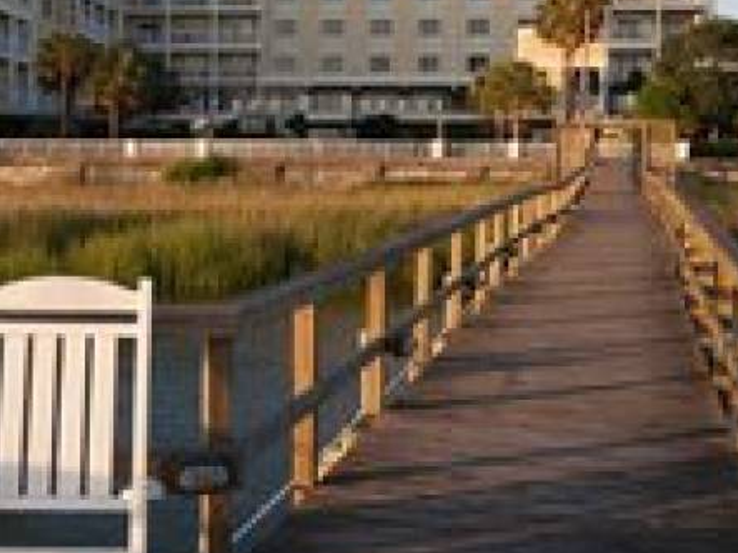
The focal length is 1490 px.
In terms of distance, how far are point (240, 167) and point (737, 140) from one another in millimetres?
31484

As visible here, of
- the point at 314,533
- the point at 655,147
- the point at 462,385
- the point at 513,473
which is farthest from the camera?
the point at 655,147

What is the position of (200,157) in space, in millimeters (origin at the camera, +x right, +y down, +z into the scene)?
(-6287, -4459, 55597)

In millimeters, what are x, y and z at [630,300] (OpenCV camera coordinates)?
(2770, 257, 16309)

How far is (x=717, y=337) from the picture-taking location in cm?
992

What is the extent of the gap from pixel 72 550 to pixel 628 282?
47.4 feet

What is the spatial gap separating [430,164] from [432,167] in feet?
0.85

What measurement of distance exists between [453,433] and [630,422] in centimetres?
121

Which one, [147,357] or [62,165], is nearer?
[147,357]

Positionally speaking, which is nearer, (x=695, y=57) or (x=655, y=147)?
(x=655, y=147)

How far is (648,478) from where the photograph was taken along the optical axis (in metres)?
7.70

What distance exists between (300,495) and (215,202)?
29.1 m

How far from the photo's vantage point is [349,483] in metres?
7.37

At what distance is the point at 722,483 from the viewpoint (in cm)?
758

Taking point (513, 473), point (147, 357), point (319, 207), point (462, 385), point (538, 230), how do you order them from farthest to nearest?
point (319, 207), point (538, 230), point (462, 385), point (513, 473), point (147, 357)

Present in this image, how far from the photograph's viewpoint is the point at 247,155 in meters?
56.7

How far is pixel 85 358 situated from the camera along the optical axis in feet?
15.5

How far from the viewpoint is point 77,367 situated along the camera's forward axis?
471 cm

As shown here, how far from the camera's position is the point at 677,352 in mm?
12433

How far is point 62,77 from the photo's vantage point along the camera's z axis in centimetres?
6929

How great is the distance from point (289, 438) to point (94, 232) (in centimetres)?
1662

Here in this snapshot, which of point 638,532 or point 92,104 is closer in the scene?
point 638,532

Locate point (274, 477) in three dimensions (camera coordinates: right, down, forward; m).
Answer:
(-0.85, 1.79, 13.34)
